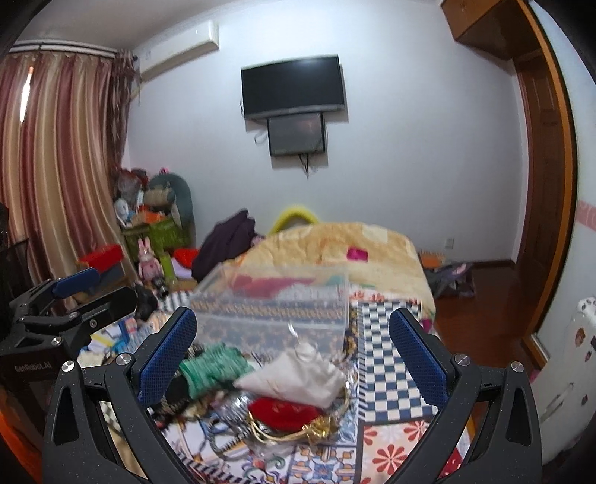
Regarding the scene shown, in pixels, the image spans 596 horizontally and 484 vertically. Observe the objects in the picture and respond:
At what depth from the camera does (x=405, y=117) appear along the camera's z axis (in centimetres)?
133.2

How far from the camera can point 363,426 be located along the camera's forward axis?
0.197 meters

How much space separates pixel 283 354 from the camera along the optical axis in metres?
0.257

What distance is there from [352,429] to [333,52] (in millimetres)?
1969

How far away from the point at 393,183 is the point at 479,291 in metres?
1.095

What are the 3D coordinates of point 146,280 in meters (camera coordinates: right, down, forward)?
(-0.812, 0.186, 1.098)

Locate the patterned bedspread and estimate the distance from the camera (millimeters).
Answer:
(387, 357), 287 millimeters

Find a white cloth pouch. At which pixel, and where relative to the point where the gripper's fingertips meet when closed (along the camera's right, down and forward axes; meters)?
(298, 376), offset (0.007, 0.103, 0.092)

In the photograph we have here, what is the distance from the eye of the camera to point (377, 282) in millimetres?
695

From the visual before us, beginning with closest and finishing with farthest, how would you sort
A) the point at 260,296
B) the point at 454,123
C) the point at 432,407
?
the point at 432,407, the point at 260,296, the point at 454,123

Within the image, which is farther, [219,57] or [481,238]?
[481,238]

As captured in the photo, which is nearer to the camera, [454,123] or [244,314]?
[244,314]

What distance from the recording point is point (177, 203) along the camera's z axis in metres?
1.721

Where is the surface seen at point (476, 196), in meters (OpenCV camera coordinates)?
(1.526, -0.419, 1.405)

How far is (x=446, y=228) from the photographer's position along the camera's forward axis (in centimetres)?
156.6

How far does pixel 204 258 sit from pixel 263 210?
2.858 feet

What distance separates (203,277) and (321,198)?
105.3 cm

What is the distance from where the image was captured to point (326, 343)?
289 millimetres

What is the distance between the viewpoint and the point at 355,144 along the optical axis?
1488mm
